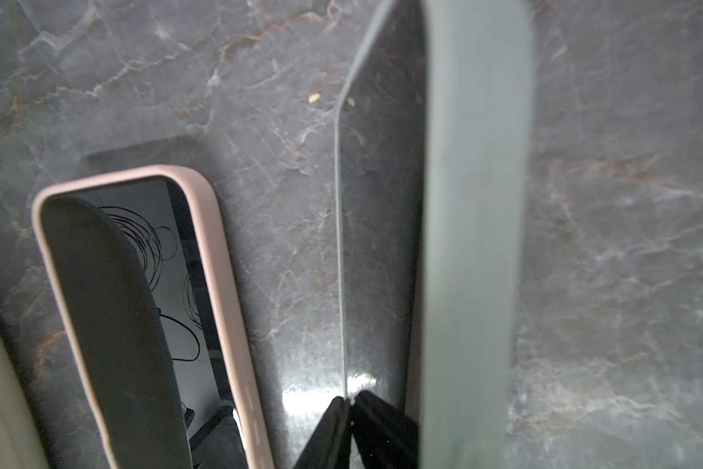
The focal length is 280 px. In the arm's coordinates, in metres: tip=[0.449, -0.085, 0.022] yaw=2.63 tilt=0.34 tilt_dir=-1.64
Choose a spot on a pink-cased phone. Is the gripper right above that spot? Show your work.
Pink-cased phone: at (202, 202)
Spot straight below the gripper: (389, 408)
Error right in the picture ≈ -0.066 m
Error up in the picture ≈ 0.065 m
Picture right, in the arm's axes = (cos(yaw), sin(yaw)) = (cos(2.63), sin(2.63)) = (-0.872, 0.490)
Picture up, in the arm's axes = (-sin(yaw), cos(yaw)) = (-0.490, -0.872)
Move = error right × picture right + error up × picture up = -0.066 × (-0.872, 0.490) + 0.065 × (-0.490, -0.872) = (0.026, -0.089) m
Target = tip + move = (0.449, -0.085) + (0.026, -0.089) = (0.475, -0.174) m
Distance to move = √(0.026² + (-0.089)²) = 0.093 m
Lined up (within 0.02 m)? 0.093 ≥ 0.02, so no
